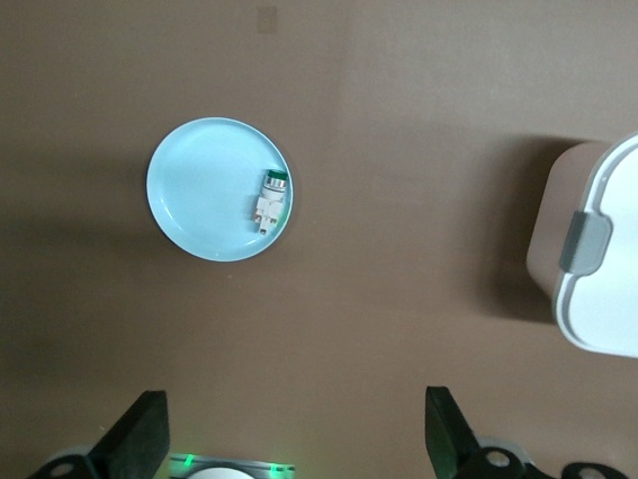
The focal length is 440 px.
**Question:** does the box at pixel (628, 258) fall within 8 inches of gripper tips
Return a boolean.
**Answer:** false

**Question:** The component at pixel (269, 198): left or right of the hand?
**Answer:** left

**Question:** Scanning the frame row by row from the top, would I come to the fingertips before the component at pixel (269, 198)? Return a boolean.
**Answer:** false

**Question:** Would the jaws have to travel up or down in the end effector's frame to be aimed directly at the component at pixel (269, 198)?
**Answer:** up

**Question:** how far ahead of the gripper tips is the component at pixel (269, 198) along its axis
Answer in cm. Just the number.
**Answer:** 38.4

